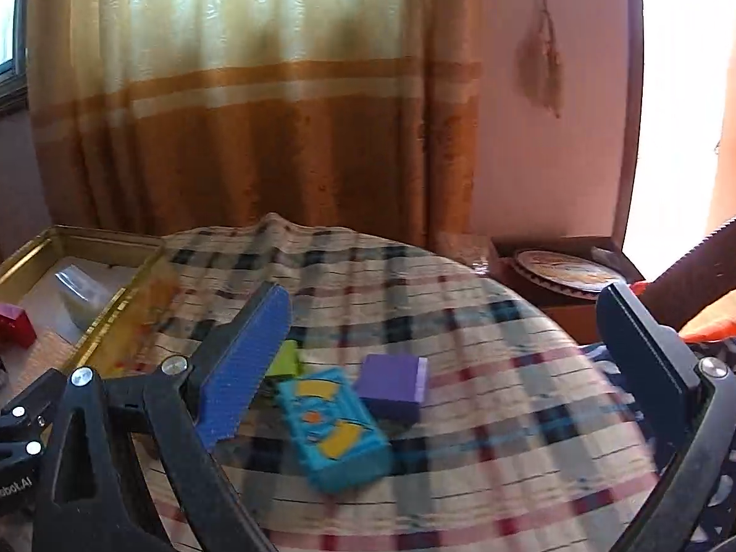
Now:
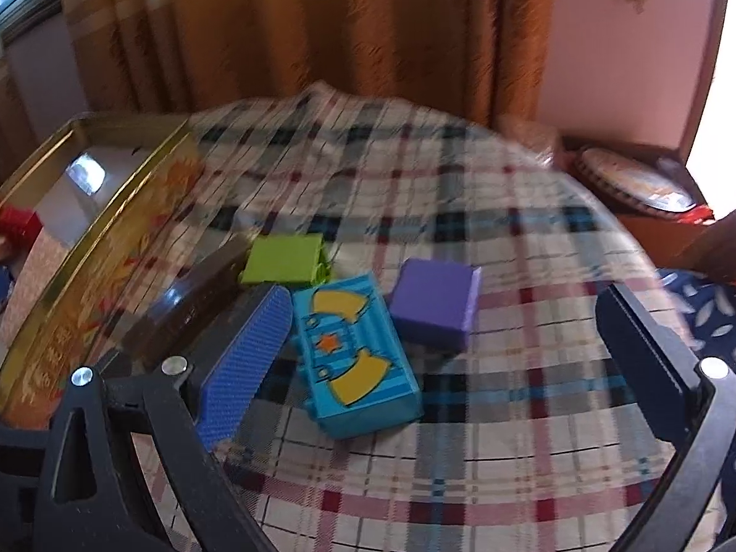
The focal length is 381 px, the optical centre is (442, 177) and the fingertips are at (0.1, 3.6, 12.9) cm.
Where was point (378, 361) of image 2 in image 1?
[354, 426]
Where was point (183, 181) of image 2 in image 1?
[162, 297]
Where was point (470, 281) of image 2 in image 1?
[419, 368]
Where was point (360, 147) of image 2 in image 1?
[316, 269]
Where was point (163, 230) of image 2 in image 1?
[148, 339]
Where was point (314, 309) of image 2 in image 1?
[298, 393]
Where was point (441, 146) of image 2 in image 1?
[384, 265]
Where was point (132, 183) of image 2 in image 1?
[123, 295]
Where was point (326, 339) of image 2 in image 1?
[311, 414]
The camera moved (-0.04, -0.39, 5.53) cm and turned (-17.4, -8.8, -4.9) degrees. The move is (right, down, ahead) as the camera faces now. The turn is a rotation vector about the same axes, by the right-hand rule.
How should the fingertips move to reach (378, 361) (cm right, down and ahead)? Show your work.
Match in image 1: (354, 426)
Lens distortion: too large to triangulate
Depth by eye ~ 13.2 cm
Right of the camera ~ -2.4 cm
Down from the camera ~ 7.0 cm
From the fingertips = (right, down, depth) - fingertips = (-2.4, 7.0, 13.2) - (0.1, 3.6, 12.9) = (-2.5, 3.4, 0.3) cm
Between the fingers? no
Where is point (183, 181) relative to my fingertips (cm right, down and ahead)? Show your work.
Match in image 1: (162, 297)
Lens distortion: too large to triangulate
Depth by eye ~ 25.9 cm
Right of the camera ~ -21.2 cm
Down from the camera ~ 0.3 cm
From the fingertips = (right, down, depth) - fingertips = (-21.2, 0.3, 25.9) - (0.1, 3.6, 12.9) = (-21.3, -3.3, 13.0) cm
Between the fingers? no
